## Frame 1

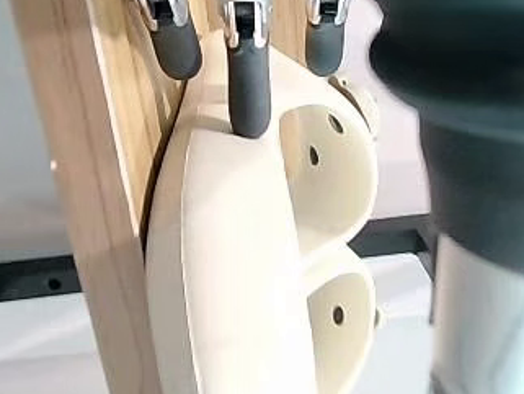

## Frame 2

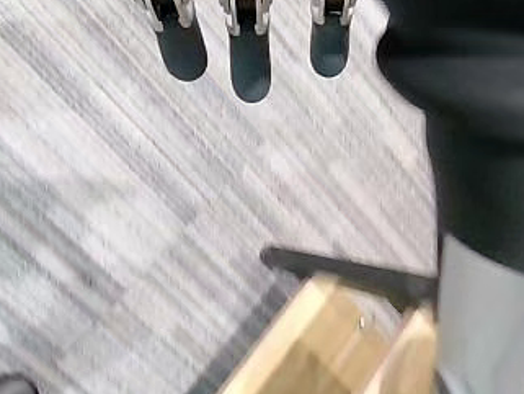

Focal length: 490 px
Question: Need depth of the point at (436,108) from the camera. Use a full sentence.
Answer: The point at (436,108) appears at a camera distance of 60 millimeters.

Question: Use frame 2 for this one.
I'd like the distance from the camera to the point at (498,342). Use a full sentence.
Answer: The distance from the camera to the point at (498,342) is 74 millimeters.

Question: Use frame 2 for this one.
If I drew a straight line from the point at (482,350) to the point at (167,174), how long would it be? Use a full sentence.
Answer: The Euclidean distance from the point at (482,350) to the point at (167,174) measures 578 millimeters.

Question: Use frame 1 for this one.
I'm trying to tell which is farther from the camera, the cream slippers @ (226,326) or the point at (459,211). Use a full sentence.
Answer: Between the cream slippers @ (226,326) and the point at (459,211), the object deeper in the scene is the cream slippers @ (226,326).

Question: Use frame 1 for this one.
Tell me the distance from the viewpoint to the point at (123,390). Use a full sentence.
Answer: The point at (123,390) lies at roughly 103 millimeters from the camera.

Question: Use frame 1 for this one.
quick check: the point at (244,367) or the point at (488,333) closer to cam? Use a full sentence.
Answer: Depth-wise, of the point at (244,367) and the point at (488,333), the nearer is the point at (488,333).

